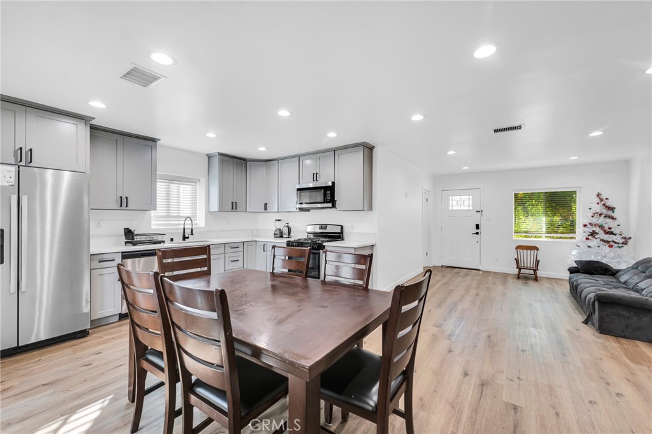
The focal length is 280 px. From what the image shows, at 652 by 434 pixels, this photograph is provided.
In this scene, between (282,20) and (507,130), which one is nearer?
(282,20)

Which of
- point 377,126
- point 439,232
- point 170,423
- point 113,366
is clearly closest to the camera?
point 170,423

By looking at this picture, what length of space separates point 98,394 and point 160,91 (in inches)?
96.4

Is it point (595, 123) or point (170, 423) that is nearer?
point (170, 423)

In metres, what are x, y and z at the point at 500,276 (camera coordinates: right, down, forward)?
(3.80, 1.29, 6.09)

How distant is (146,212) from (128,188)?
0.49m

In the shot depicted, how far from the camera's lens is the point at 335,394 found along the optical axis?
133cm

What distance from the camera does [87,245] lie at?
3043 mm

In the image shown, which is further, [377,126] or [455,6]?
[377,126]

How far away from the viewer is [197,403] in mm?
1292

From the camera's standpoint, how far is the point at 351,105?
9.18 feet

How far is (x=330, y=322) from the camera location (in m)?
1.33

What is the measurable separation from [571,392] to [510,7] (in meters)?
2.65

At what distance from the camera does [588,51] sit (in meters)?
1.86

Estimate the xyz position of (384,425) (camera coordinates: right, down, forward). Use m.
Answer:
(0.25, 0.91, 1.22)

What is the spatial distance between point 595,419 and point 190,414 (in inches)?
97.1

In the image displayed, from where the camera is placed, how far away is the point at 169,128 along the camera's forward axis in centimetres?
354

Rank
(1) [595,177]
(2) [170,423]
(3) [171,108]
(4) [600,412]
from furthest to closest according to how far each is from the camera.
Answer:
(1) [595,177] → (3) [171,108] → (4) [600,412] → (2) [170,423]

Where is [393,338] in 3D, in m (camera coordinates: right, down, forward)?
(0.28, 0.51, 1.17)

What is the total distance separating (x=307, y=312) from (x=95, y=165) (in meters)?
3.60

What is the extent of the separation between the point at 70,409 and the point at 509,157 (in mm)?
6347

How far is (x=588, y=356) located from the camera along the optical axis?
2.64 metres

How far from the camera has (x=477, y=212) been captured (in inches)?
265
